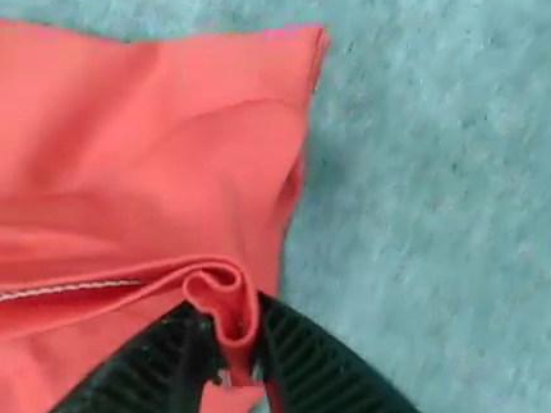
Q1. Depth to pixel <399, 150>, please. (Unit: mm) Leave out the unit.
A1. 237

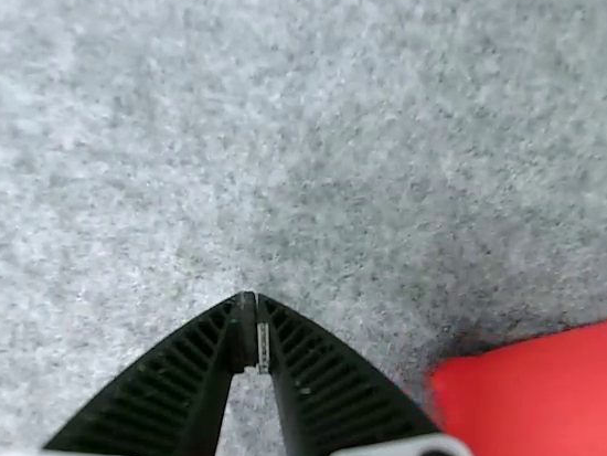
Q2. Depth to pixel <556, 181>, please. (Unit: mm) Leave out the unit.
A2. 119

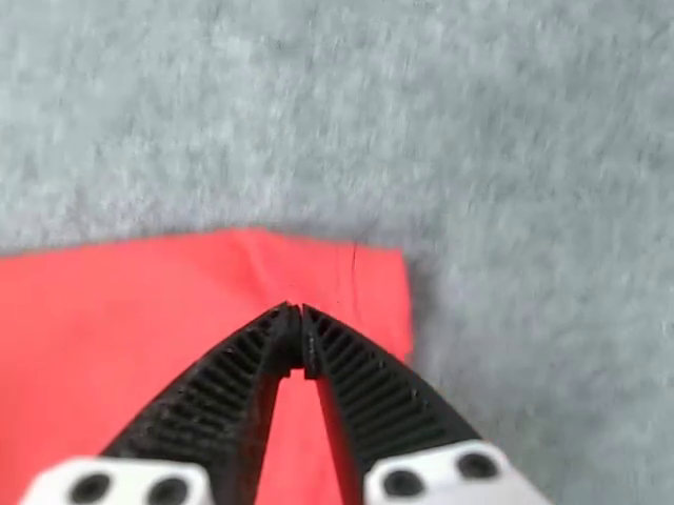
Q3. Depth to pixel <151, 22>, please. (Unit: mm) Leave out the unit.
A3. 205

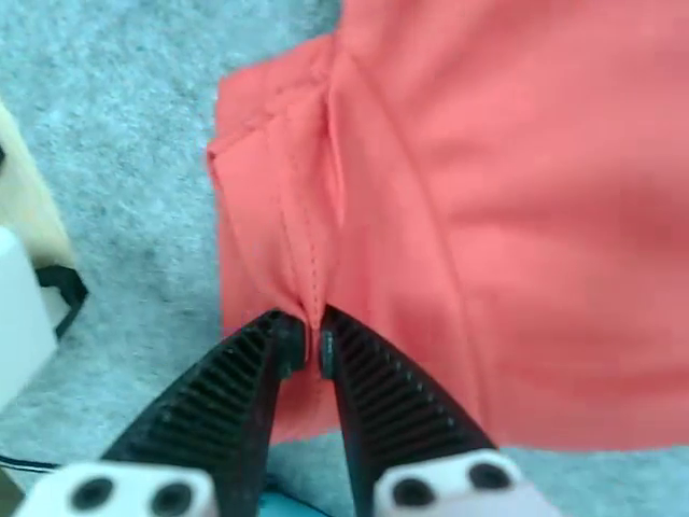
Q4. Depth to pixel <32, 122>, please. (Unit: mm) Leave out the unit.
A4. 141

